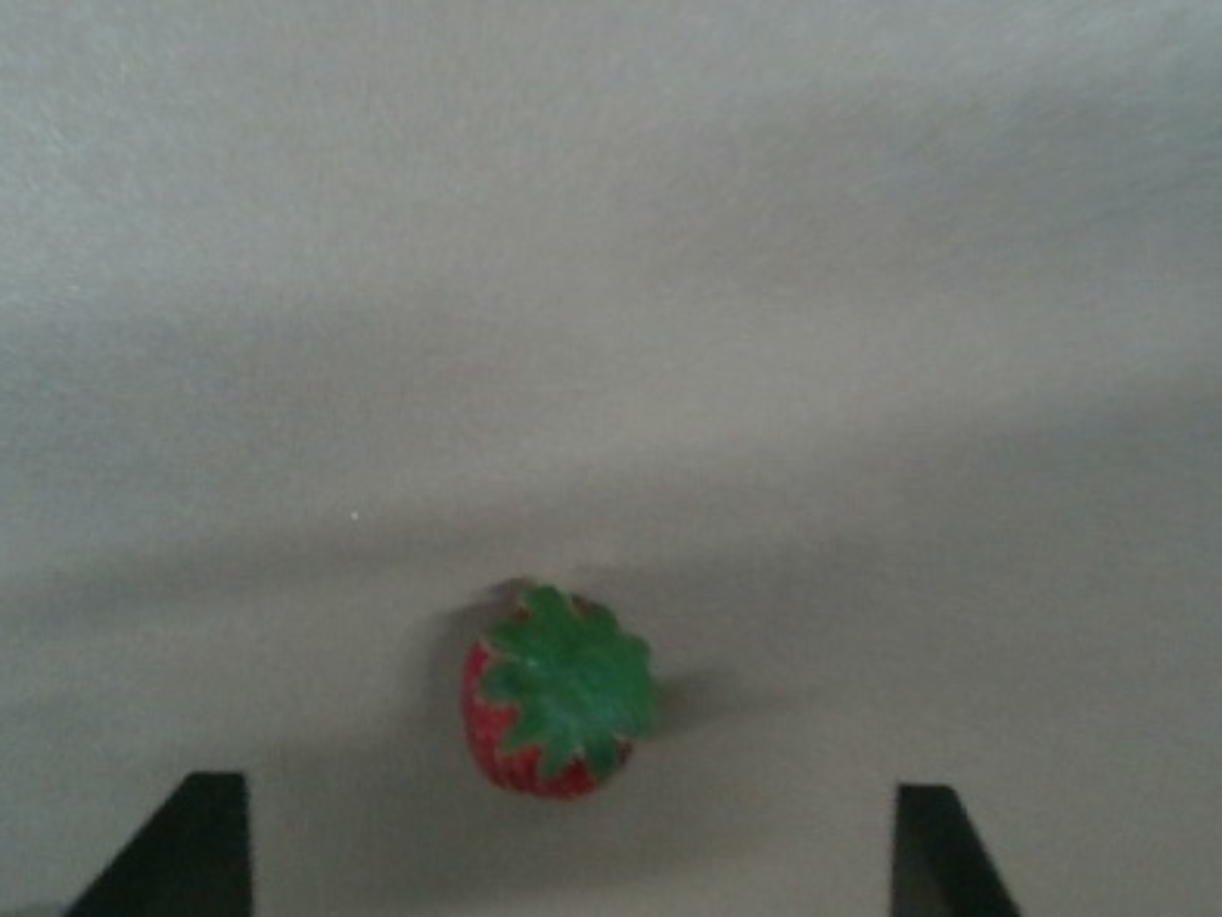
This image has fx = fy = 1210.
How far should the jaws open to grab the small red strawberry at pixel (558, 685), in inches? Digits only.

1.2

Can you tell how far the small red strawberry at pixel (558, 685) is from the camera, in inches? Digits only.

7.3

